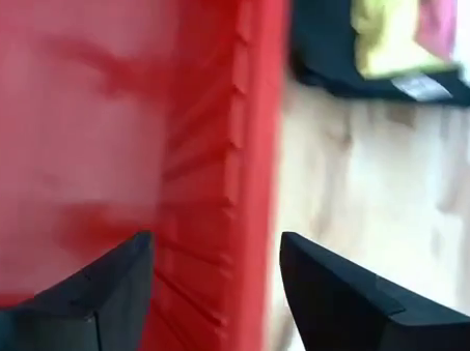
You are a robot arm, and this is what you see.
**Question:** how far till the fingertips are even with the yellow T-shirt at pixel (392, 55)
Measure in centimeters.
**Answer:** ~23.2 centimeters

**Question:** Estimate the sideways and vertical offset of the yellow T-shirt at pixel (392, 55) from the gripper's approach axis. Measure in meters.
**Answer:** right: 0.177 meters / up: 0.068 meters

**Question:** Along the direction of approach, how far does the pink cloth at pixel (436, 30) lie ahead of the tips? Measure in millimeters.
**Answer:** ~216 millimeters

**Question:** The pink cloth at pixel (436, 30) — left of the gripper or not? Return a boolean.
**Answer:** false

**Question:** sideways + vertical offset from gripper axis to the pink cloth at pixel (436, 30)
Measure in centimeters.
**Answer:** right: 20.1 centimeters / up: 8.7 centimeters

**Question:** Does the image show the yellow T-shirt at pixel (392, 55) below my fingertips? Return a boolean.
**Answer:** false

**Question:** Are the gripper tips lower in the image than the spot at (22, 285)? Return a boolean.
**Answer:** false

